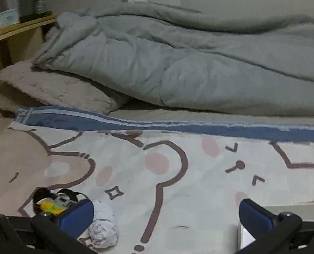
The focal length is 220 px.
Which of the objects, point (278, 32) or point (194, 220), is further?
point (278, 32)

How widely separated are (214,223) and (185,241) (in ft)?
0.170

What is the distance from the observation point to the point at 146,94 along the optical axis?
2.040 ft

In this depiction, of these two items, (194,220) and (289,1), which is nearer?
(194,220)

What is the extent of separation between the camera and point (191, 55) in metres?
0.648

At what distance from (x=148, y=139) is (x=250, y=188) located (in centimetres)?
21.9

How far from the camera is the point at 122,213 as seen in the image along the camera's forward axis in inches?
13.13

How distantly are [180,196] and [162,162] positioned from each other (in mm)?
80

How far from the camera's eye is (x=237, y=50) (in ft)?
2.020

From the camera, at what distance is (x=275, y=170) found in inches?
13.99

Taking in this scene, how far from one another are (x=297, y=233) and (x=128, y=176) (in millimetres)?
348

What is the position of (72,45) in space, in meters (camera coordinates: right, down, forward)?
(-0.245, -0.240, 0.588)

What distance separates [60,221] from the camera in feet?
0.294

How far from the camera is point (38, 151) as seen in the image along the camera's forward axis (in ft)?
1.586

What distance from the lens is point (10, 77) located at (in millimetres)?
594

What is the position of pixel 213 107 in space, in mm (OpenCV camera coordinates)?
(152, -54, 590)

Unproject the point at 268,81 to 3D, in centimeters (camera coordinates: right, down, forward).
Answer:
(30.1, -13.0, 55.0)

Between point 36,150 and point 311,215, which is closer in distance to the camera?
point 311,215

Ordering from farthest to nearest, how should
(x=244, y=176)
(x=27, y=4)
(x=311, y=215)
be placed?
1. (x=27, y=4)
2. (x=244, y=176)
3. (x=311, y=215)

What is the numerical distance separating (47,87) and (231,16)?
714 mm

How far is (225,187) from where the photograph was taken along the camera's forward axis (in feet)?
1.136

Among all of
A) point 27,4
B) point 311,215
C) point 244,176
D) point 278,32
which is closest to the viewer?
point 311,215

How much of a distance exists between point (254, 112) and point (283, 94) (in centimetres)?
9.9
